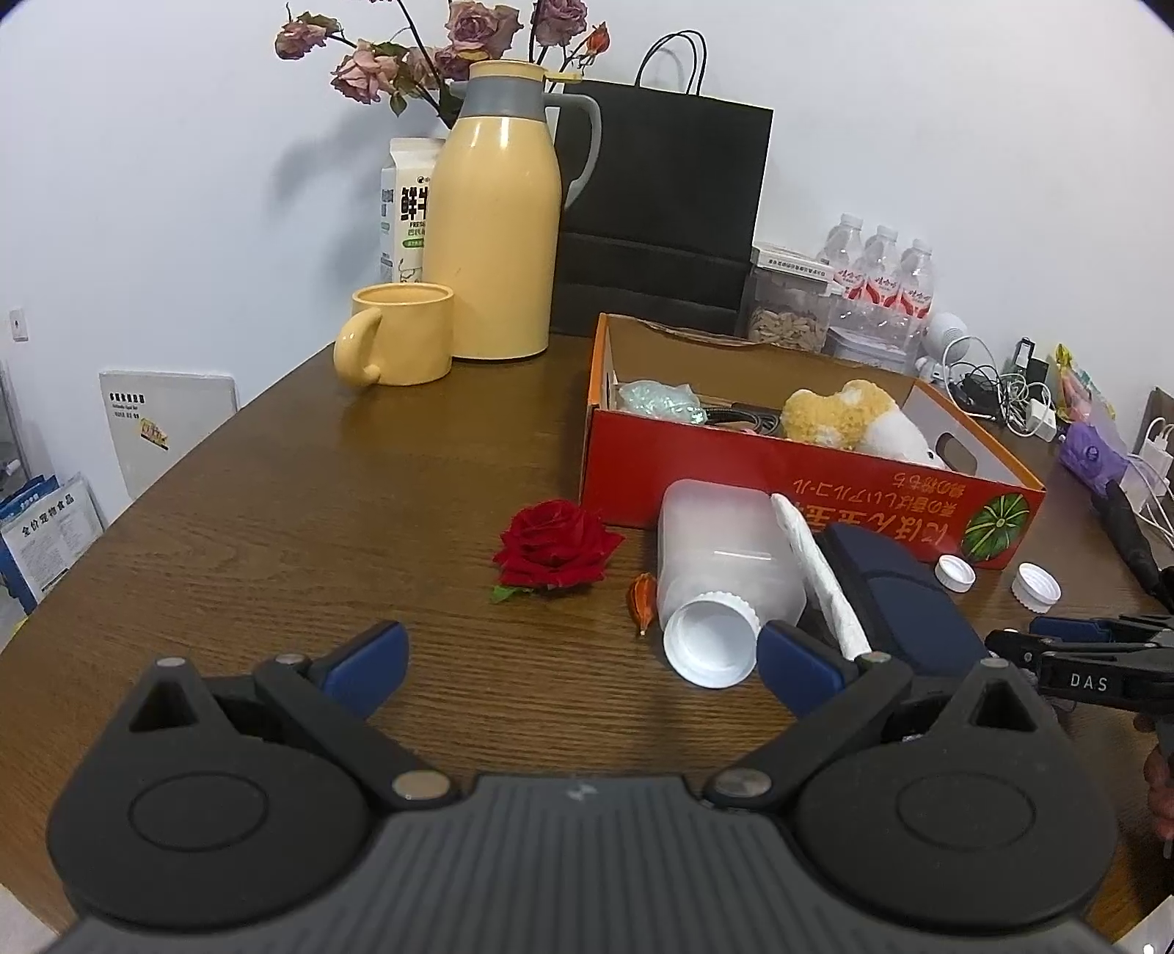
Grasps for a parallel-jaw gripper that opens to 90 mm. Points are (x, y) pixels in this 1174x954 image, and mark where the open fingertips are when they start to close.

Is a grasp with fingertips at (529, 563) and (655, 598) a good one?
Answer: No

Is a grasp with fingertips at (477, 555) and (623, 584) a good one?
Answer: Yes

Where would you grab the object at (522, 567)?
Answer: [[477, 556], [635, 574]]

